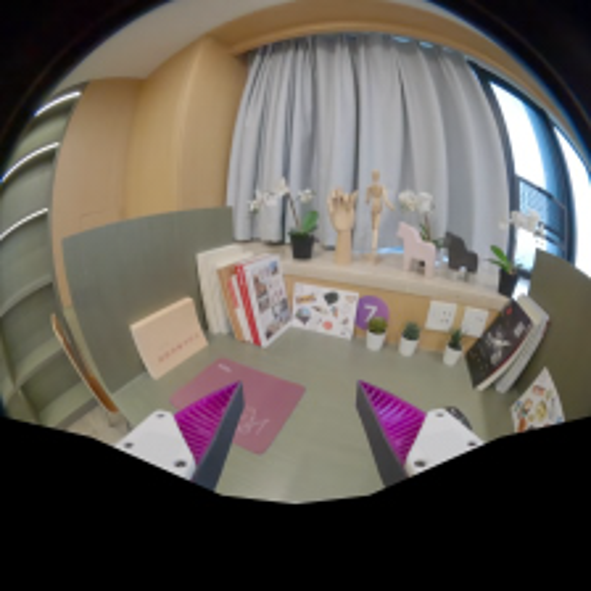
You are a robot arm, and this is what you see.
<question>How much more distant from the viewpoint is the surface at (167, 146) than the surface at (294, 431)?</question>
<answer>16.7 inches</answer>
<question>the depth at the surface at (354, 254)?</question>
<answer>36.7 inches</answer>
<question>how far is the surface at (164, 415) from the surface at (273, 122) in real life</question>
<answer>46.1 inches</answer>
<question>What's the range from the camera to the surface at (164, 415)?</question>
<answer>3.6 inches</answer>
<question>What distance separates the surface at (452, 349) from the camera?</question>
<answer>21.8 inches</answer>
<question>i need the depth for the surface at (288, 215)</question>
<answer>39.6 inches</answer>
<question>Estimate depth: the surface at (273, 122).</question>
<answer>34.0 inches</answer>
